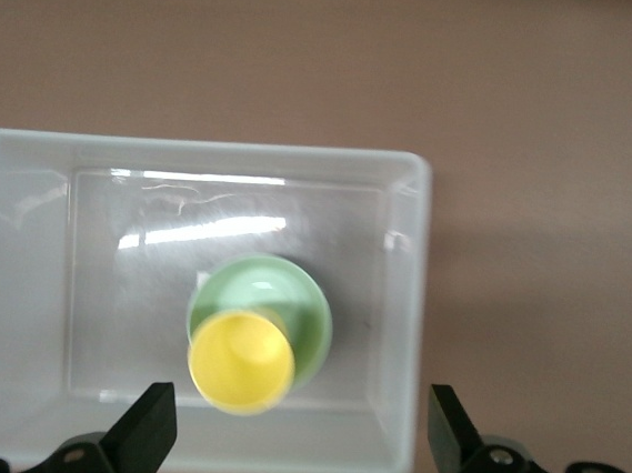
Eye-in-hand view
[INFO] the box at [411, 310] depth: 317 mm.
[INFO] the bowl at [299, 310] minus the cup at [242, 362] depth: 78 mm.
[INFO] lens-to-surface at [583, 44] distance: 408 mm.
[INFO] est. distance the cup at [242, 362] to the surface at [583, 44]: 428 mm.
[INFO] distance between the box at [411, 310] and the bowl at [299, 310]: 122 mm.
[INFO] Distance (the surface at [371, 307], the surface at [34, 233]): 298 mm.
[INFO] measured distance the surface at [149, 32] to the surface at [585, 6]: 415 mm.
